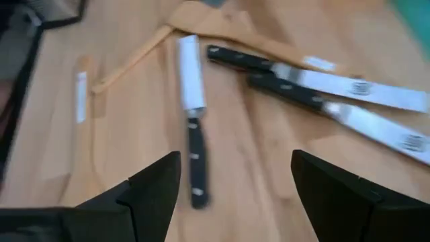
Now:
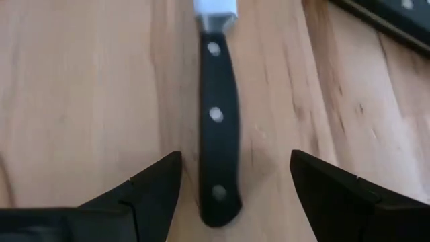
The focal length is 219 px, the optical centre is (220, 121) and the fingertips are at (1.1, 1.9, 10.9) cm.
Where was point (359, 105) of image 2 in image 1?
[275, 141]
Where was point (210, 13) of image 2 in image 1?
[191, 109]
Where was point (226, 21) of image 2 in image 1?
[199, 112]
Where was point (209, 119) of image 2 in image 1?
[193, 160]
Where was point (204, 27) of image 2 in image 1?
[188, 115]
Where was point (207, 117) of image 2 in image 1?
[192, 159]
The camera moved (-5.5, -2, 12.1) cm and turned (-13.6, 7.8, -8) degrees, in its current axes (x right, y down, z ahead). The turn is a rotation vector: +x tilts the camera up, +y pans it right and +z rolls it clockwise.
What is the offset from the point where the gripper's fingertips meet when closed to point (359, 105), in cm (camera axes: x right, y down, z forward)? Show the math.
Same point in image 1: (275, 141)
Lens distortion: small
With the camera's turn undone = (275, 141) rotated by (13.6, -7.8, 8) degrees = (245, 94)
Parallax in x = 245 - 359 = -114 px
Pixels from centre = 245 - 220 = 25 px
Depth = (focal length × move right - pixels from centre × move ahead) / parallax = (219 × (-5.5) - 25 × 12.1) / (-114) = (-1204.5 - 302.5) / (-114) = -1507 / (-114) = 13.2 cm
Right of the camera = (x - centre x) × depth / focal length = (359 - 220) × 13.2 / 219 = 8.4 cm
Down from the camera = (y - centre y) × depth / focal length = (105 - 121) × 13.2 / 219 = -1.0 cm
From the fingertips = (right, down, depth) - fingertips = (8.4, -1.0, 13.2) - (1.1, 1.9, 10.9) = (7.3, -2.9, 2.3) cm
Between the fingers? no
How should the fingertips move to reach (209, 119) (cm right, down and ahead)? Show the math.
Same point in image 1: (193, 160)
Lens distortion: small
With the camera's turn undone = (193, 160) rotated by (13.6, -7.8, 8) degrees = (161, 102)
Parallax in x = 161 - 209 = -48 px
Pixels from centre = 161 - 220 = -59 px
Depth = (focal length × move right - pixels from centre × move ahead) / parallax = (219 × (-5.5) - (-59) × 12.1) / (-48) = (-1204.5 - (-713.9)) / (-48) = -490.6 / (-48) = 10.2 cm
Right of the camera = (x - centre x) × depth / focal length = (209 - 220) × 10.2 / 219 = -0.5 cm
Down from the camera = (y - centre y) × depth / focal length = (119 - 121) × 10.2 / 219 = -0.1 cm
From the fingertips = (right, down, depth) - fingertips = (-0.5, -0.1, 10.2) - (1.1, 1.9, 10.9) = (-1.6, -2.0, -0.7) cm
Between the fingers? no
